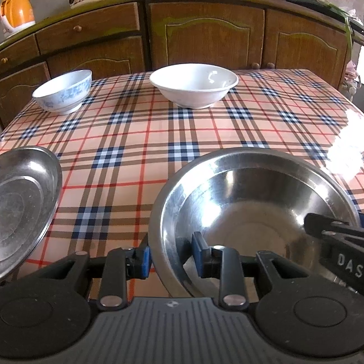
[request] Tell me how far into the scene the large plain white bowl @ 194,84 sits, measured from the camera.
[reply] 37.6 centimetres
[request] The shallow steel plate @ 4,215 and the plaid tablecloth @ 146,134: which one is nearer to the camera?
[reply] The shallow steel plate
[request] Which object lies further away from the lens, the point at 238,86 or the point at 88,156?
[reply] The point at 238,86
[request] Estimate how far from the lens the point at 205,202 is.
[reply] 18.3 centimetres
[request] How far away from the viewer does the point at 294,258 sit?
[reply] 15.9 centimetres
